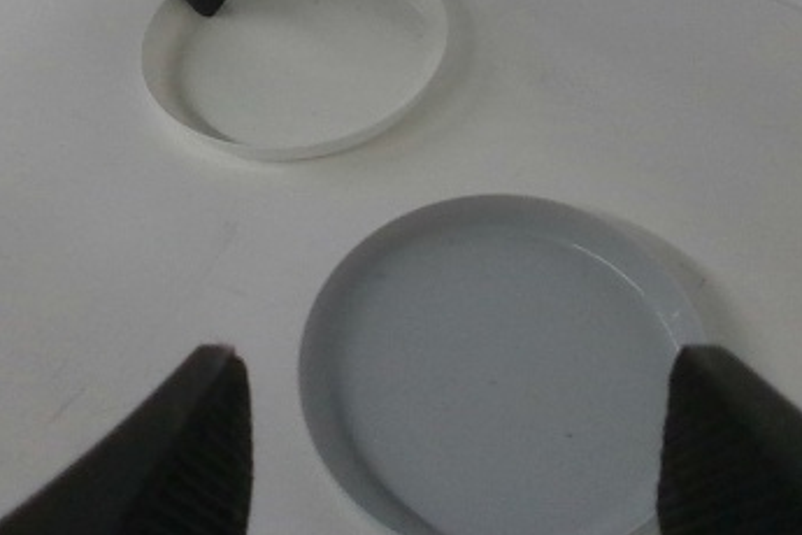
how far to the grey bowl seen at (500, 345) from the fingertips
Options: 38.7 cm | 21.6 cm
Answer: 38.7 cm
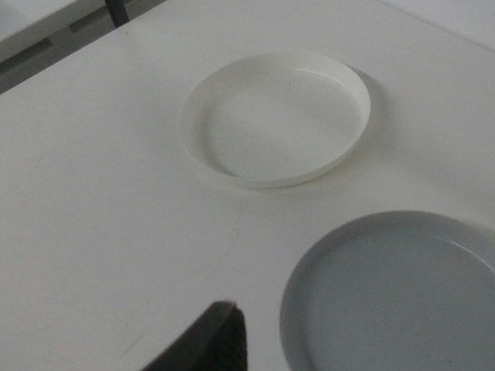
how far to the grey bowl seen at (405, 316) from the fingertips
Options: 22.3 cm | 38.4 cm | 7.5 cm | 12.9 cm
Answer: 38.4 cm
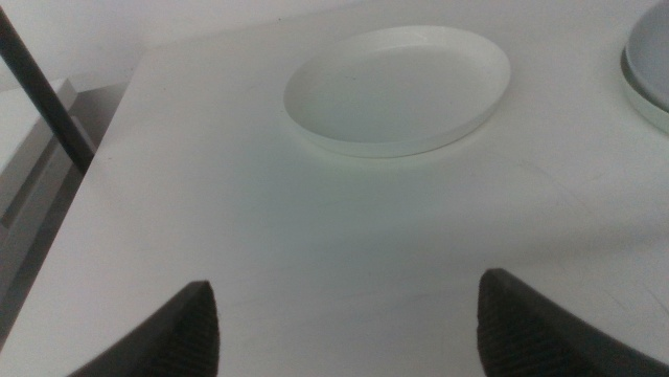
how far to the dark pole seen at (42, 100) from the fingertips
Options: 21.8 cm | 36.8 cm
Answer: 36.8 cm
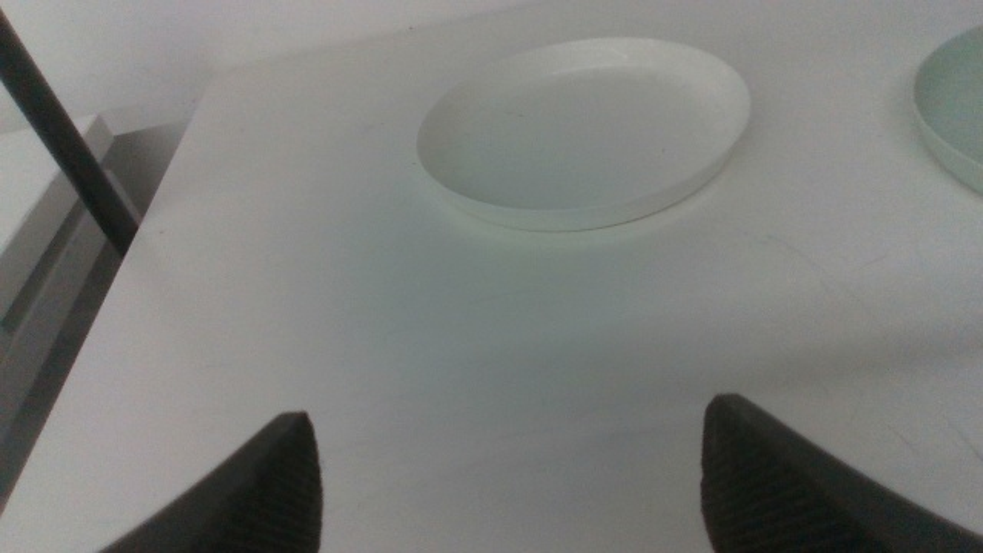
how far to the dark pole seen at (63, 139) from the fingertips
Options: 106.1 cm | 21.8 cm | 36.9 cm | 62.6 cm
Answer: 36.9 cm
